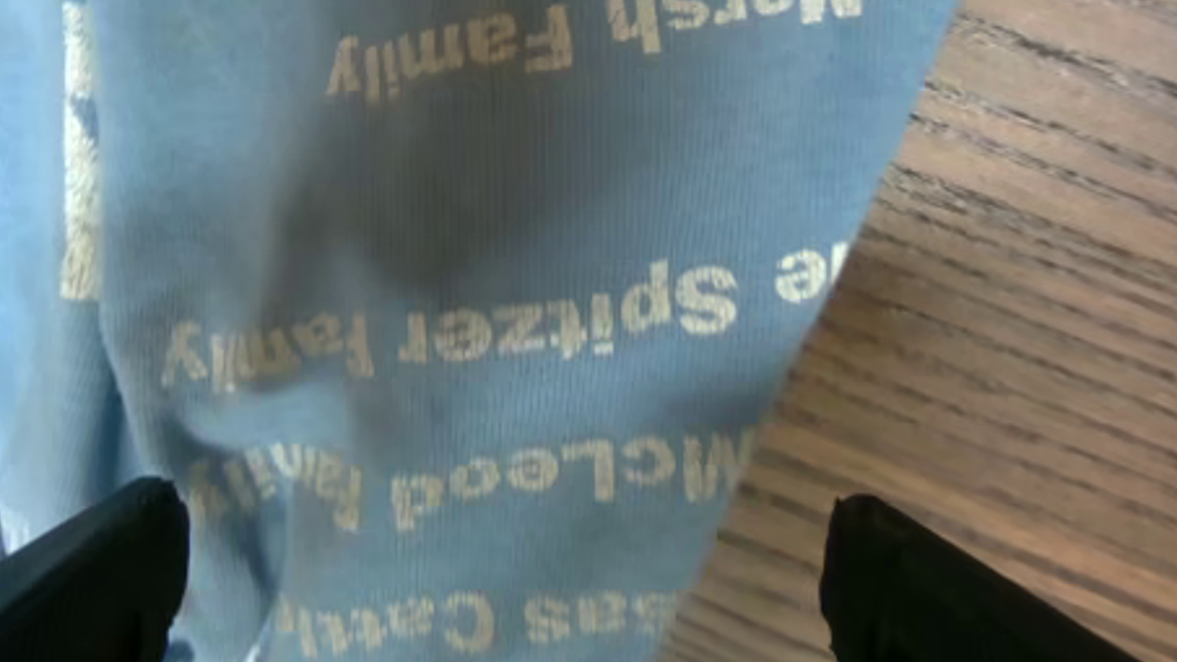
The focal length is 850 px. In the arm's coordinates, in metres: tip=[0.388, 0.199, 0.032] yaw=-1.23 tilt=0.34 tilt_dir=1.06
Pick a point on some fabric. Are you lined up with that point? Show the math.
Fabric: at (292, 107)
Spot straight below the gripper: (521, 485)
Error right in the picture ≈ -0.029 m
Error up in the picture ≈ 0.046 m
Picture right, in the arm's axes = (cos(yaw), sin(yaw)) = (cos(-1.23), sin(-1.23)) = (0.334, -0.942)
Picture up, in the arm's axes = (-sin(yaw), cos(yaw)) = (0.942, 0.334)
Move = error right × picture right + error up × picture up = -0.029 × (0.334, -0.942) + 0.046 × (0.942, 0.334) = (0.034, 0.043) m
New position = tip + move = (0.388, 0.199) + (0.034, 0.043) = (0.422, 0.242) m
Distance to move = √(0.034² + 0.043²) = 0.055 m
Lined up (within 0.02 m)? 0.055 ≥ 0.02, so no
